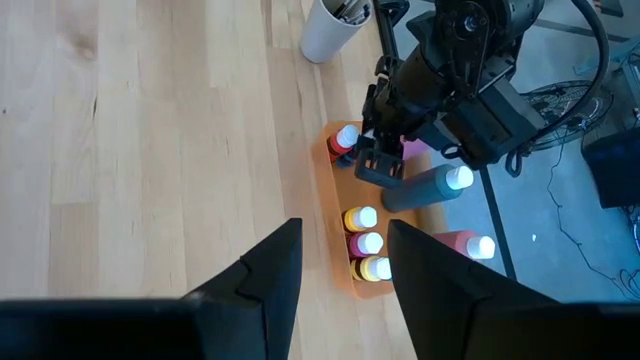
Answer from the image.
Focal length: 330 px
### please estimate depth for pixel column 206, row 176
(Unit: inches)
18 inches.

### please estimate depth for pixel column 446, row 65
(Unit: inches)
11 inches.

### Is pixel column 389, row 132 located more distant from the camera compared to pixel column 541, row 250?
No.

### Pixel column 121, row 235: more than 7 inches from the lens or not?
Yes.

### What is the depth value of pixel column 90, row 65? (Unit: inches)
17 inches.

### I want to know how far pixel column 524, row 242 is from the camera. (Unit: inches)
74 inches.

